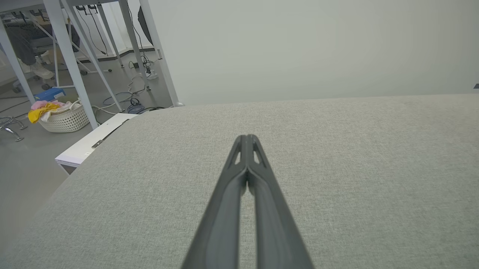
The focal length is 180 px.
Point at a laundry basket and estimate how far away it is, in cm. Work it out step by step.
Location: (63, 115)
Endpoints: (60, 113), (67, 132)
Apparent size = sqrt((67 - 60)**2 + (132 - 113)**2) = 20 px
Physical size ~ 12.3 cm
Distance = focal length * physical size / apparent size = 180 * 12.3 / 20 = 110.7 cm
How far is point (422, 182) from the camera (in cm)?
22.7
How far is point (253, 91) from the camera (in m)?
0.708
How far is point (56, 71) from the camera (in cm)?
185.0
